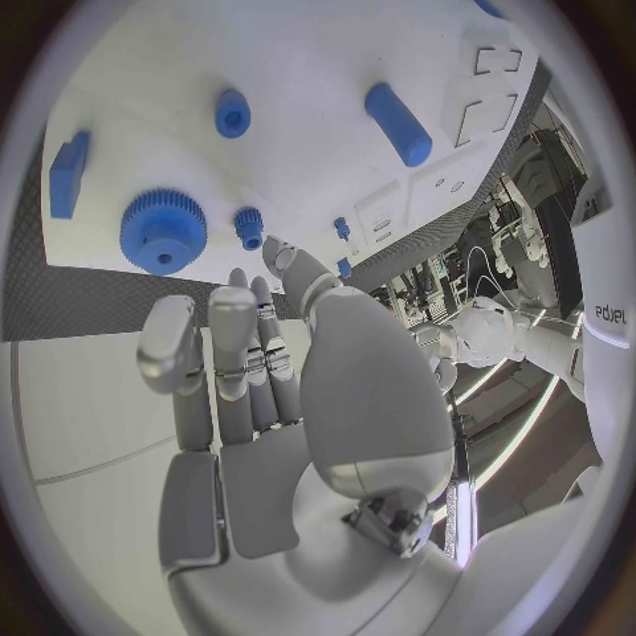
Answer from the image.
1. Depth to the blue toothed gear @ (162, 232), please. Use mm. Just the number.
81
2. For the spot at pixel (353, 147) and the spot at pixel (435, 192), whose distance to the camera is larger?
spot at pixel (435, 192)
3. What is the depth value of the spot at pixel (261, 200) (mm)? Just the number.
123
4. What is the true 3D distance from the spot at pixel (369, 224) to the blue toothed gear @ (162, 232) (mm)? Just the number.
213
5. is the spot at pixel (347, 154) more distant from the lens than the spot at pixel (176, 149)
yes
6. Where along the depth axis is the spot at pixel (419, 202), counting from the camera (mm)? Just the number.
195
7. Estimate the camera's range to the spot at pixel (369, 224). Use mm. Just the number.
207
